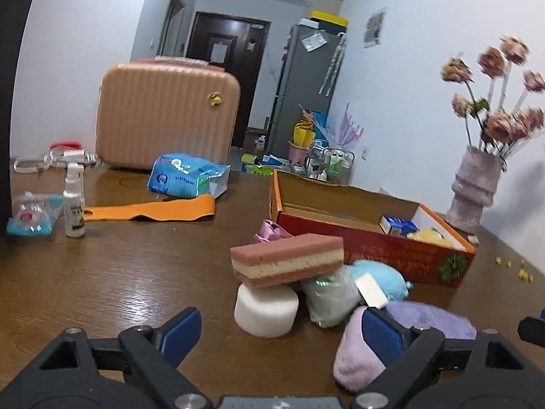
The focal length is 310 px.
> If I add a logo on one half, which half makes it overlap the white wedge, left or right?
right
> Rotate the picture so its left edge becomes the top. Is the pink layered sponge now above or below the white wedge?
above
